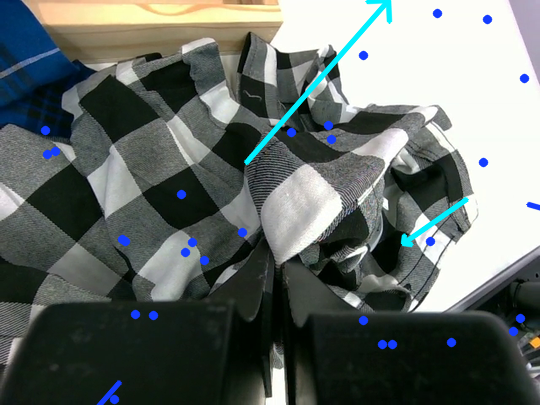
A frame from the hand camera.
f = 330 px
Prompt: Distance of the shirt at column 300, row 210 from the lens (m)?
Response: around 0.122 meters

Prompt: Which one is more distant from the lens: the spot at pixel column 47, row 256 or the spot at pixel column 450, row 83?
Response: the spot at pixel column 450, row 83

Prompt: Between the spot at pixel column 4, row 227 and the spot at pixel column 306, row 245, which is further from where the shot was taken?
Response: the spot at pixel column 4, row 227

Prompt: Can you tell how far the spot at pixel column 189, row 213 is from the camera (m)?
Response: around 0.241 meters

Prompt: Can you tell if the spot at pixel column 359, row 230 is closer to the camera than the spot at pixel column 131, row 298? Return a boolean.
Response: true

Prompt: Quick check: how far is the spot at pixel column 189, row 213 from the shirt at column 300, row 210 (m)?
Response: around 0.139 meters

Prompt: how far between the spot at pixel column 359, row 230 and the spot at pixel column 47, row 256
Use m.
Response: around 0.195 meters

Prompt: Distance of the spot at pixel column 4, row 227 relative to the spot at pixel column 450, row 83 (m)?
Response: around 0.526 meters

